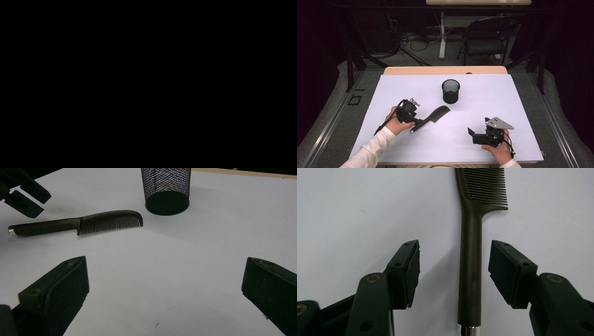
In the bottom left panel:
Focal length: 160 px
The comb @ (86,224) has a depth from the camera of 267 millimetres.
Of the surface at (206,298) and the surface at (198,253), the lower depth value goes to the surface at (206,298).
Measured from the camera, the surface at (220,315) is 151 millimetres away.
The estimated depth of the surface at (240,186) from the camera is 324 millimetres.
The estimated depth of the surface at (183,263) from the camera is 200 millimetres.
